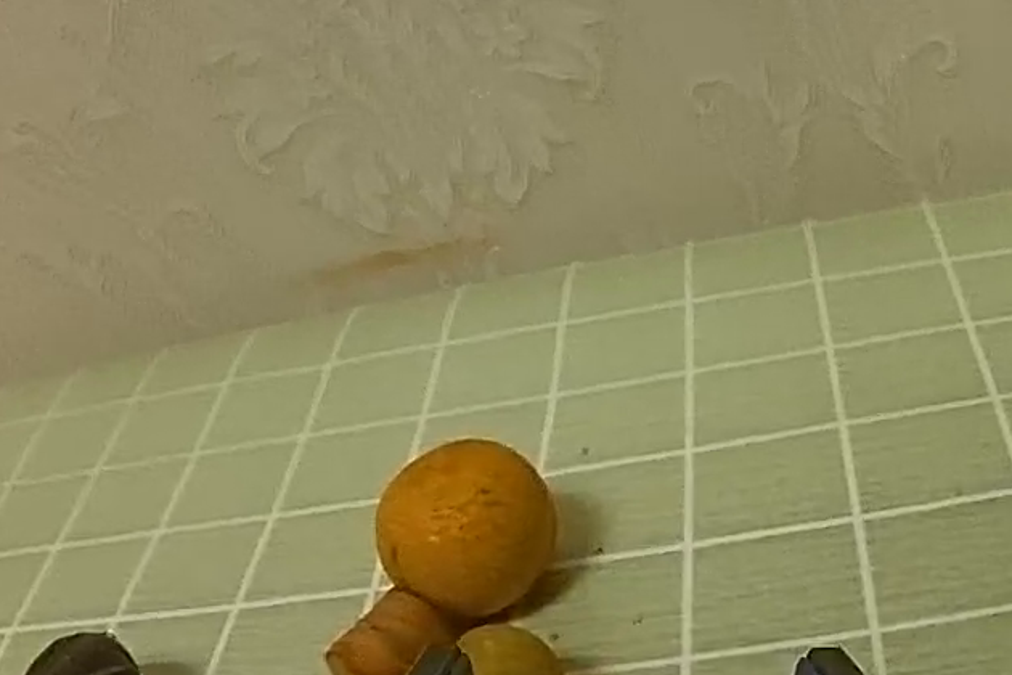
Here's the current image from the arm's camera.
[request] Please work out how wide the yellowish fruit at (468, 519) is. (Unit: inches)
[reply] I'd say 1.5 inches.
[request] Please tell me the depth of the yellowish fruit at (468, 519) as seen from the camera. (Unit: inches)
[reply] Somewhere near 9.5 inches.
